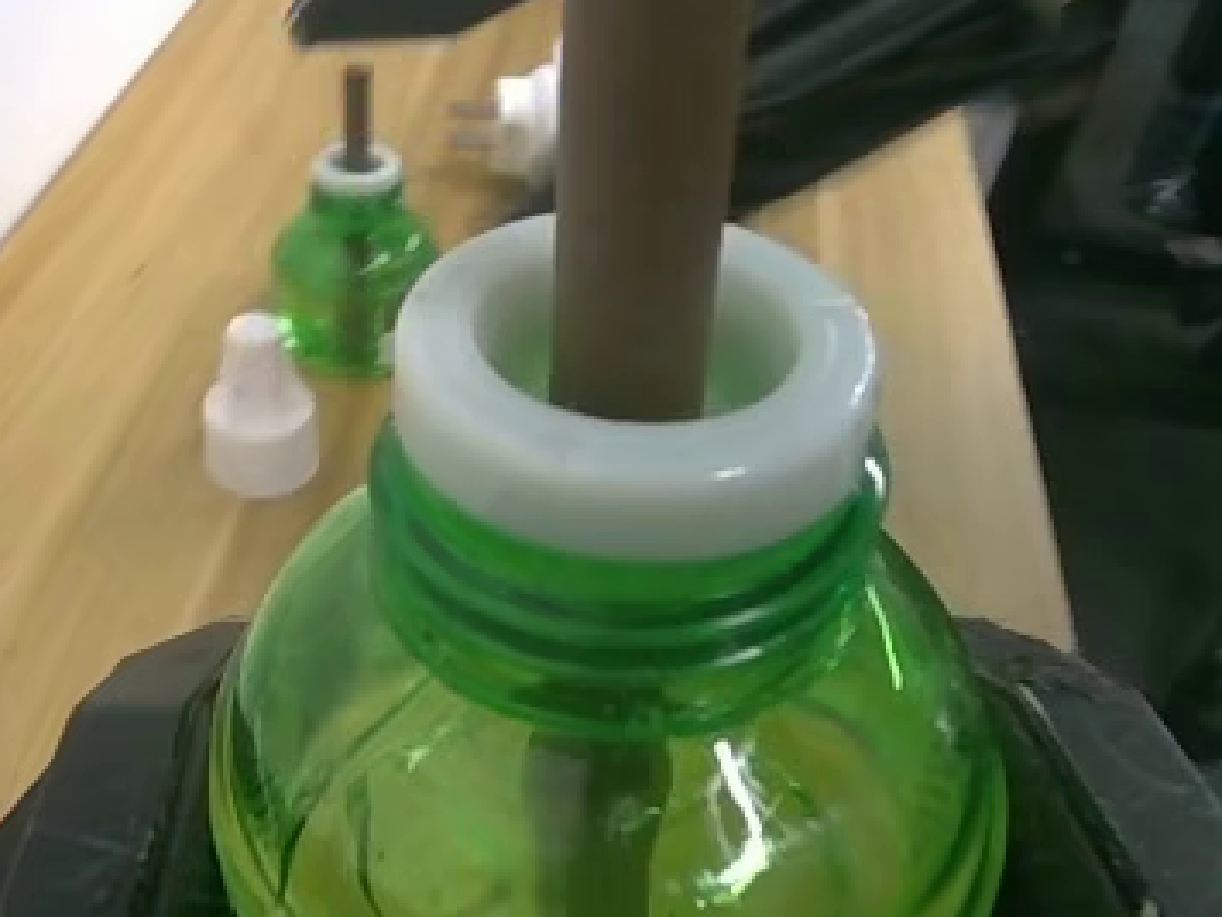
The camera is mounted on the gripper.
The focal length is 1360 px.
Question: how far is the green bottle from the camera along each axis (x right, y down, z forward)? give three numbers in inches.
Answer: (0.3, 0.6, 2.6)

